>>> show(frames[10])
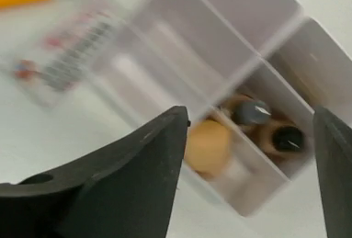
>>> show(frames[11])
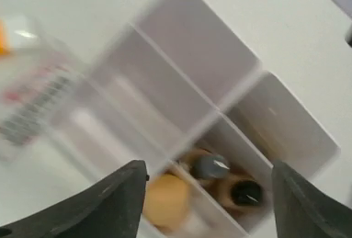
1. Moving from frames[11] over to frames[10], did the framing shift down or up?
down
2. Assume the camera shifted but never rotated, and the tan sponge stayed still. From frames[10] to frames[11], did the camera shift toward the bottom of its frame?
no
